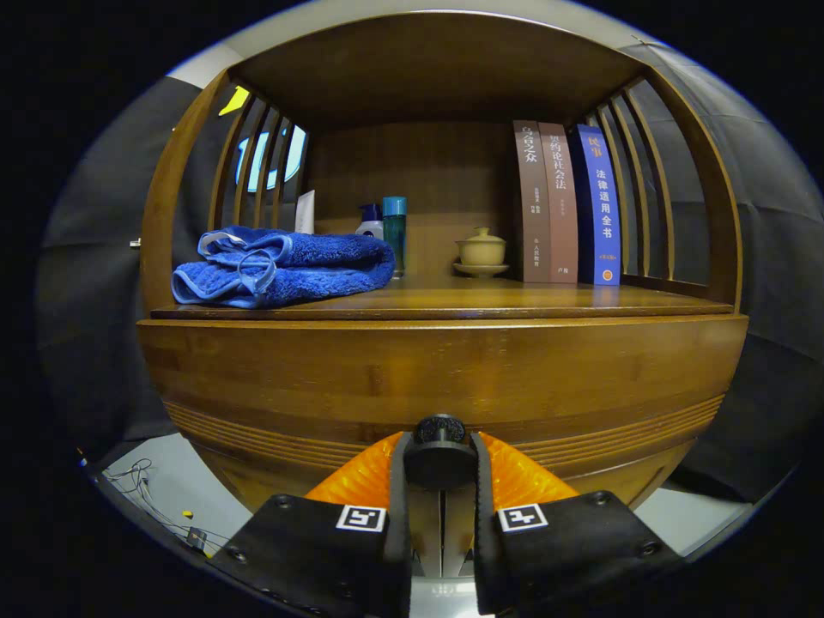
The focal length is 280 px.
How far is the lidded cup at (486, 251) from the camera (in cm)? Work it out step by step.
True size ≈ 6.8 cm
Edges: (459, 253), (505, 251)
Size in pixels = sqrt((505 - 459)^2 + (253 - 251)^2) = 46 px
Distance = focal length * true size / size in pixels = 280 * 6.8 / 46 = 41.4 cm
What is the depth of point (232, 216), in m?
0.27
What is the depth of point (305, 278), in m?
0.18
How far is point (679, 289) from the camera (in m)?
0.23
